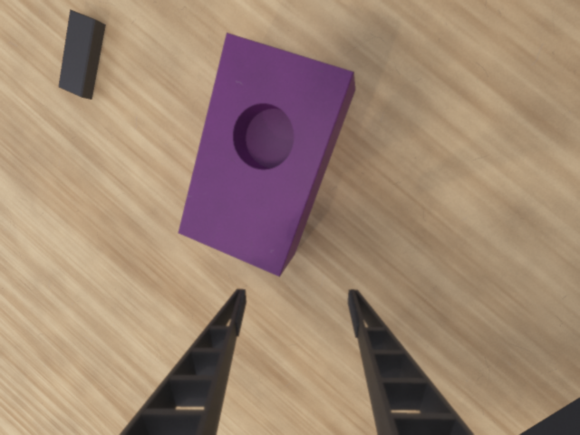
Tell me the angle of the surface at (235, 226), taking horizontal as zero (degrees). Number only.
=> 0
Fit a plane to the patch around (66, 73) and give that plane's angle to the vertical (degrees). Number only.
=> 90
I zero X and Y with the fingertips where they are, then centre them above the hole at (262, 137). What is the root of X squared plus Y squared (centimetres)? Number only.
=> 7.6
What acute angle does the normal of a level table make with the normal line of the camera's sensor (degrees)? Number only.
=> 18
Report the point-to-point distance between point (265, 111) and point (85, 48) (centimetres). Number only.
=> 13.5
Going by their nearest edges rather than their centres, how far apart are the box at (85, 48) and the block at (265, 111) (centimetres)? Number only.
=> 10.7
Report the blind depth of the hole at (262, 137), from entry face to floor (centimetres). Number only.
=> 1.9
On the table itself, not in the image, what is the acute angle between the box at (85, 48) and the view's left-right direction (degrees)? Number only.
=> 68
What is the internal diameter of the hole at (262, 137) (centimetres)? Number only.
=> 3.3
